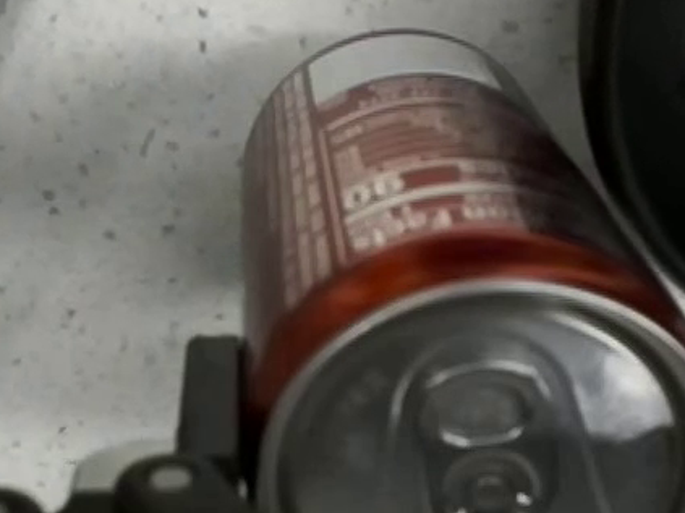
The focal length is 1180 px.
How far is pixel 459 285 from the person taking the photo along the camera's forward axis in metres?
0.137

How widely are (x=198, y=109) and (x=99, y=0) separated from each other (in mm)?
30

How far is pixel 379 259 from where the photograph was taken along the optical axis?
0.143m

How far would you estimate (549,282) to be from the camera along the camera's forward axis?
138 millimetres

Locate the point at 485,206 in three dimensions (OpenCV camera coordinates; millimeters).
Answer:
(17, -6, 149)

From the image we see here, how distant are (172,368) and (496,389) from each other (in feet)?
0.442

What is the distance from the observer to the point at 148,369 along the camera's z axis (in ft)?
0.871

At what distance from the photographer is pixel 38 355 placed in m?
0.259

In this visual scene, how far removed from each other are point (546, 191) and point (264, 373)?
4.4cm

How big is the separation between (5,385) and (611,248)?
0.522 feet

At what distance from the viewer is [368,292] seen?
0.459ft

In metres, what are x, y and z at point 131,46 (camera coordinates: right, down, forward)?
(-0.042, -0.042, 0.232)

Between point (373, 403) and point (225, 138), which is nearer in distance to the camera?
point (373, 403)

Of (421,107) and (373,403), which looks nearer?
(373,403)

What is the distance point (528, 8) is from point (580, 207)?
97 millimetres

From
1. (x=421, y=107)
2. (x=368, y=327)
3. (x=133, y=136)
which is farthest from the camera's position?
(x=133, y=136)

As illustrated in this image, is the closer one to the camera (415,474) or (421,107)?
(415,474)

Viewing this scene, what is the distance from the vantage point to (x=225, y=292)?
26.0 cm

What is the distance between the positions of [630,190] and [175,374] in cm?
11.7

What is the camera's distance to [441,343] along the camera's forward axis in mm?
142

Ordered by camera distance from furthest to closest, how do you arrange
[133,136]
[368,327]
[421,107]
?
[133,136]
[421,107]
[368,327]

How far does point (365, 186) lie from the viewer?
0.158 meters

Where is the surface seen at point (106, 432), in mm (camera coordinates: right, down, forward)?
(-55, 41, 271)
